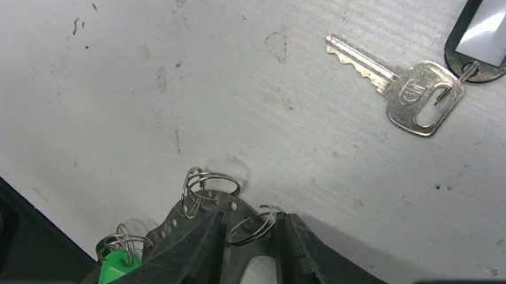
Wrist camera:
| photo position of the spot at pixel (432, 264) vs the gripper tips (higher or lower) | Lower. |
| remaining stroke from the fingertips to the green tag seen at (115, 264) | 0.8 cm. |
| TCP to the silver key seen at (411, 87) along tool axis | 2.7 cm. |
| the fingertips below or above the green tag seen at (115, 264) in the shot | Above. |
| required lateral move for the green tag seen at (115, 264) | Left. |
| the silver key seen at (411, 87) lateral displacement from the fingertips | Right: 5.7 cm. |
